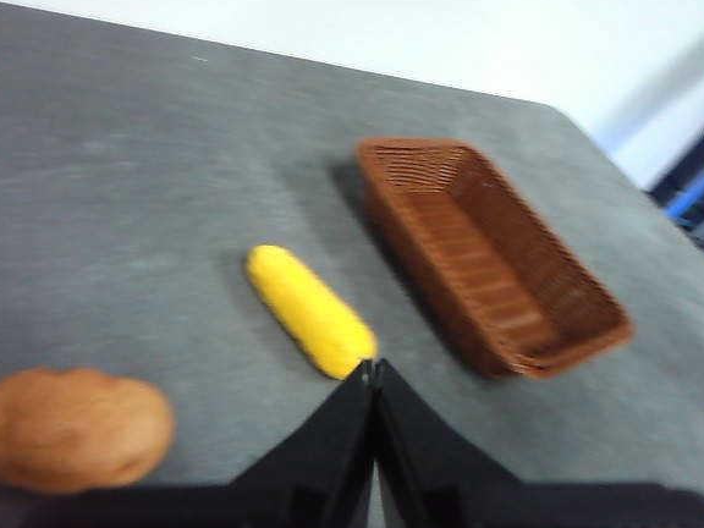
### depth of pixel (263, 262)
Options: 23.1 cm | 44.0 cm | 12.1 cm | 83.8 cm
44.0 cm

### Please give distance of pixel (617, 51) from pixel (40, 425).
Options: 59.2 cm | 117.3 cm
117.3 cm

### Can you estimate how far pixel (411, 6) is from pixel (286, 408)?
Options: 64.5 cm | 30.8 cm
64.5 cm

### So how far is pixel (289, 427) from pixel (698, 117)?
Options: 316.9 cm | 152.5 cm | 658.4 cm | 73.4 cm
152.5 cm

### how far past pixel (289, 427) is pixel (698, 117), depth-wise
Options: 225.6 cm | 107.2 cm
107.2 cm

